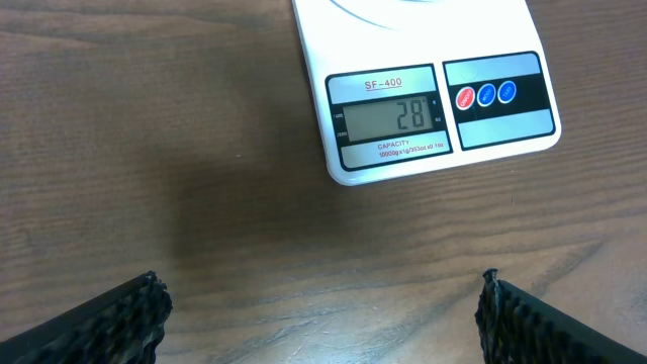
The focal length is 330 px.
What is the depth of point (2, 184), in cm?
17.0
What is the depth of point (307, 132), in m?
0.20
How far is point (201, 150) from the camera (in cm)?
18.7
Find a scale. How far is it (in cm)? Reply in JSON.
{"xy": [435, 95], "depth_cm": 19.4}
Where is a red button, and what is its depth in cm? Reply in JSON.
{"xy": [466, 96], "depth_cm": 19.7}
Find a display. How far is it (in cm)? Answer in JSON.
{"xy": [396, 116], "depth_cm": 18.9}
